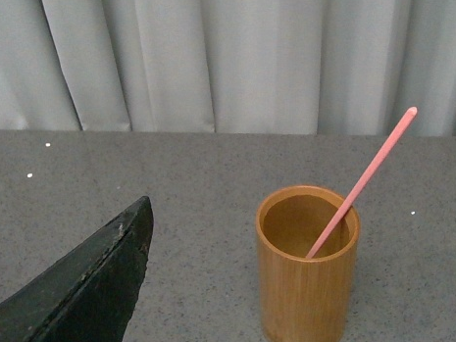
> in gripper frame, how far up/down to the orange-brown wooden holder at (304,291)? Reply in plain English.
For the arm to point straight at the orange-brown wooden holder at (304,291), its up/down shift in the tool frame is 19.1cm down.
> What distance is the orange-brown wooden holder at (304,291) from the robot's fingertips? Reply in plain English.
The orange-brown wooden holder lies roughly 22.3cm from the fingertips.
